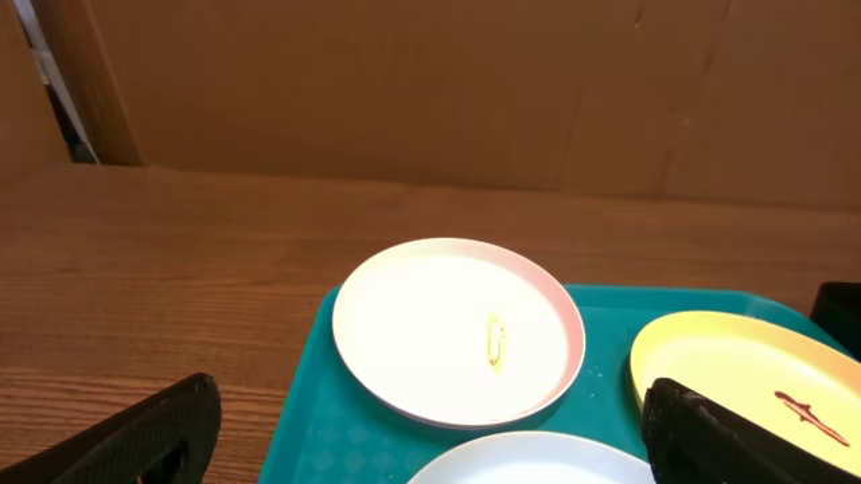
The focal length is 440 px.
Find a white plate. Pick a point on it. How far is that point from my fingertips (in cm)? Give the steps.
Where the fingertips would meet: at (428, 398), depth ≈ 9.5 cm
White plate: at (458, 328), depth ≈ 34.5 cm
Forward = object depth - fingertip depth = 34.5 - 9.5 = 25.0 cm
Right of the fingertips ≈ 2.0 cm
Down from the fingertips ≈ 3.3 cm
Straight-line distance = sqrt(forward^2 + right^2 + down^2) = sqrt(25.0^2 + 2.0^2 + 3.3^2) = 25.3 cm
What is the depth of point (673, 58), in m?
0.514
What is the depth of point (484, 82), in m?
0.545
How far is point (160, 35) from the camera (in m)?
0.561
